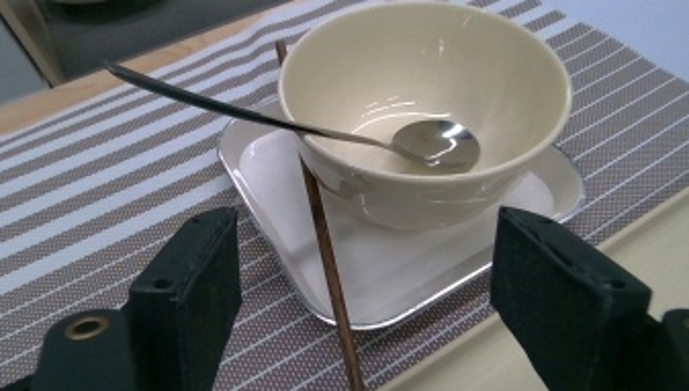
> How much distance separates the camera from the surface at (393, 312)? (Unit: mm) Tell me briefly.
Looking through the camera, the surface at (393, 312) is about 192 mm away.
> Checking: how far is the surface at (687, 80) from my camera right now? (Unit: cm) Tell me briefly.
The distance between the lens and the surface at (687, 80) is 28.8 cm.
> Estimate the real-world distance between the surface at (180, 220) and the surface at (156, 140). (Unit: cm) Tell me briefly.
The surface at (180, 220) and the surface at (156, 140) sit about 6.8 cm from each other.
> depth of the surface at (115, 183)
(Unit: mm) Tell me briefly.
From the lens, the surface at (115, 183) is about 250 mm away.
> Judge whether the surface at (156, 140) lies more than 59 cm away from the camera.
no
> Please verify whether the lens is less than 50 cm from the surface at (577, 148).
yes
